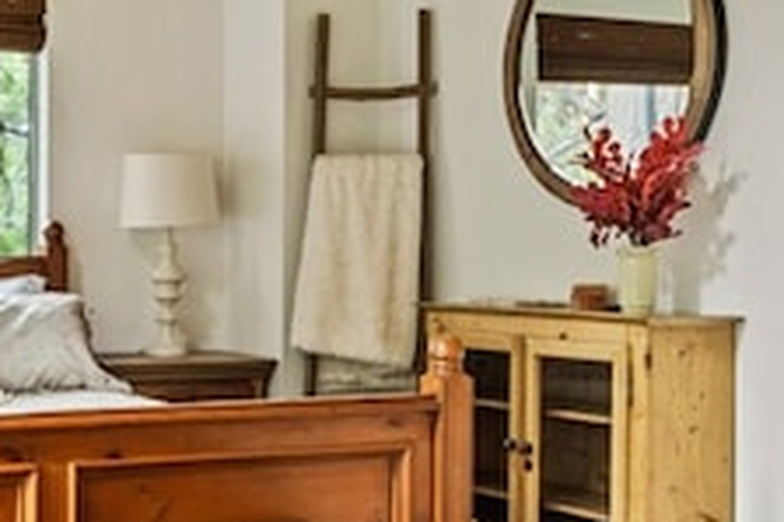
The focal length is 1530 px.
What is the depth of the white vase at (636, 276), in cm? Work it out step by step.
Opposite edges: (640, 245), (640, 317)
True size ≈ 20.7 cm
Size in pixels = 317 − 245 = 72 px
Distance from the camera = focal length × true size / size in pixels = 1530 × 20.7 / 72 = 439.9 cm
